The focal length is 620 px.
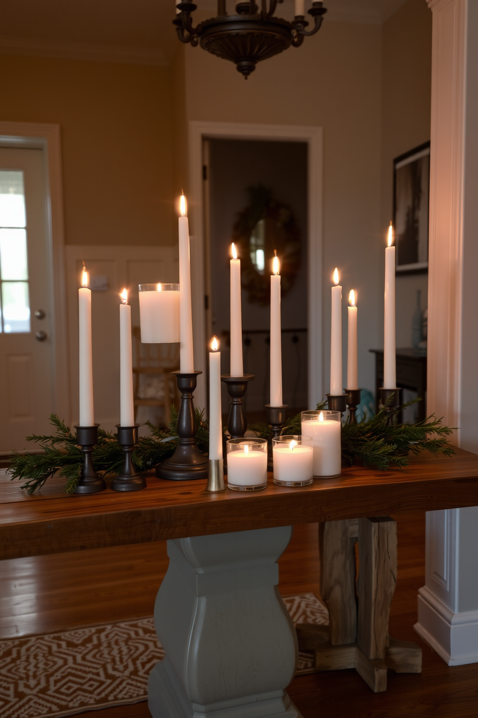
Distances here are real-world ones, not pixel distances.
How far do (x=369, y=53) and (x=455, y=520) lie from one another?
3.27 meters

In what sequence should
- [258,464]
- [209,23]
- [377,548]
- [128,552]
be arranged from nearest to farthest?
[258,464]
[377,548]
[209,23]
[128,552]

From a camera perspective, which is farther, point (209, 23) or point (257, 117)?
point (257, 117)

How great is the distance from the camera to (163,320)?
49.3 inches

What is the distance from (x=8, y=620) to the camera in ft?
7.15

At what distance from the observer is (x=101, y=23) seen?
4043mm

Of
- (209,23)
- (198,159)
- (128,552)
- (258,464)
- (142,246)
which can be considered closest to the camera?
(258,464)

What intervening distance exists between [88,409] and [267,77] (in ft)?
10.7

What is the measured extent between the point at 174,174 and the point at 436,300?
3.10 metres

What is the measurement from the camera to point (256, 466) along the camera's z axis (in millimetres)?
1188

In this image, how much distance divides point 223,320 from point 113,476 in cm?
481

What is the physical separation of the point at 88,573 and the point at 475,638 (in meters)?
1.52

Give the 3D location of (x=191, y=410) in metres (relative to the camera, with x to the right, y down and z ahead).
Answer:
(-0.10, 0.11, 1.30)

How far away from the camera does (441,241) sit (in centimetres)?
186

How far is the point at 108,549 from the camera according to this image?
2.86 metres

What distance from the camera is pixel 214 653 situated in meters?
1.36

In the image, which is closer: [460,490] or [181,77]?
[460,490]

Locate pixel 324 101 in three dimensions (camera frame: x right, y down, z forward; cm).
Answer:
(54, -165, 394)

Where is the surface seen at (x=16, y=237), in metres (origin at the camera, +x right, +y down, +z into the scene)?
(-1.61, -0.88, 4.46)

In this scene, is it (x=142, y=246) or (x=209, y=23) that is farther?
(x=142, y=246)

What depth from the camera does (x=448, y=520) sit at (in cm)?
184

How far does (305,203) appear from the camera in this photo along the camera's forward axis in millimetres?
6195

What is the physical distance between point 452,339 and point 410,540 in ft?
4.46
